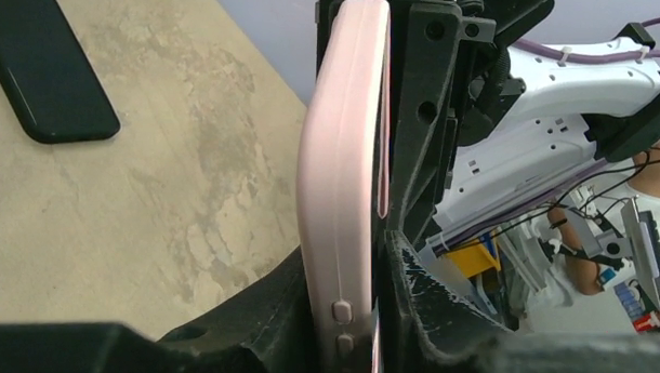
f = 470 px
Depth comparison between point (625, 67) and point (449, 122): which is farther? Point (625, 67).
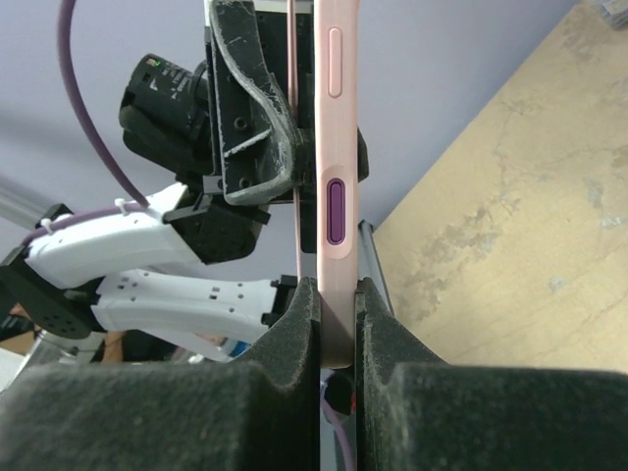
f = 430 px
Depth comparison between point (479, 21) and point (149, 78): which is farther? Point (479, 21).
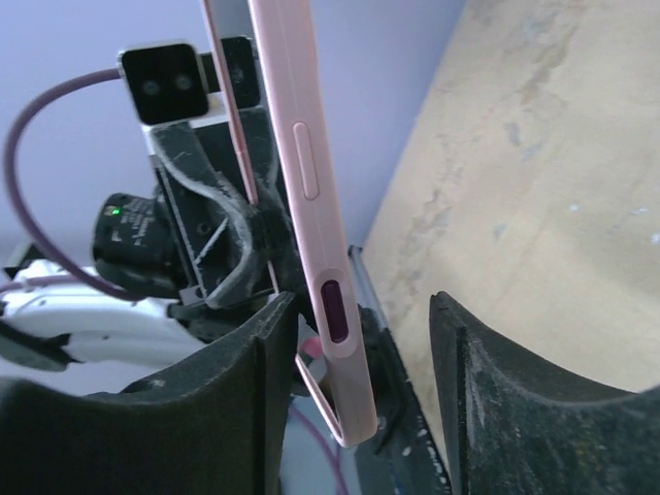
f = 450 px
Depth comparison between point (103, 157) and point (166, 357): which is farther? Point (103, 157).
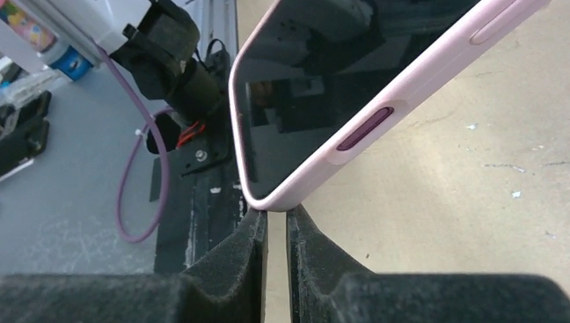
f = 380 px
Depth comparison between point (193, 287) and point (3, 39): which is farther? Point (3, 39).
